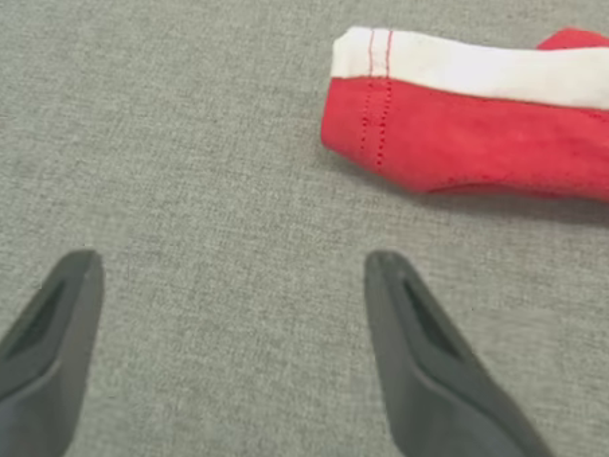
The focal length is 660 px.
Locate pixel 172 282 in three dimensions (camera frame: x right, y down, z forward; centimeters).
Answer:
(-3.3, 1.4, 16.5)

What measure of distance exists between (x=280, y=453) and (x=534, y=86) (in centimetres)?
11.1

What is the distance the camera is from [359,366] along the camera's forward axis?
0.511ft

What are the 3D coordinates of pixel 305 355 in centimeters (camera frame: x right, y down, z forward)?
(0.0, 3.0, 15.6)

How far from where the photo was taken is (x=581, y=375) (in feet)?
0.520

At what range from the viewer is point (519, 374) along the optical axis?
6.19 inches

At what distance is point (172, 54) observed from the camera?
22.2 centimetres

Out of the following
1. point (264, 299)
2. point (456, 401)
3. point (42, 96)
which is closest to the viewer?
point (456, 401)

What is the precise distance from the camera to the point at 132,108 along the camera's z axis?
0.203 meters

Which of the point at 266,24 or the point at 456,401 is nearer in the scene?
the point at 456,401

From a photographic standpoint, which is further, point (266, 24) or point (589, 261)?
point (266, 24)

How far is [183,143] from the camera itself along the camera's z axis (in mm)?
195

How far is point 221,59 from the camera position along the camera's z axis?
8.72 inches

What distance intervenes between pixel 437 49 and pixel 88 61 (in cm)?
11.4

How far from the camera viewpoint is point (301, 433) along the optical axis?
145 mm

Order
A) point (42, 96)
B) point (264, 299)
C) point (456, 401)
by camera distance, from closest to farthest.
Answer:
1. point (456, 401)
2. point (264, 299)
3. point (42, 96)

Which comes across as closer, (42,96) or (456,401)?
(456,401)

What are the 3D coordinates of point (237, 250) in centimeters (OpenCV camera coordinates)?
(-1.8, 0.6, 17.2)

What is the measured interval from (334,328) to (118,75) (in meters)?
0.114

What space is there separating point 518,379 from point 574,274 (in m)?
0.035

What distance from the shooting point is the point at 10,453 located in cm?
7.1

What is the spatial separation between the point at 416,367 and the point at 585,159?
10.9 cm

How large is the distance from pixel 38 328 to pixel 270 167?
112 mm
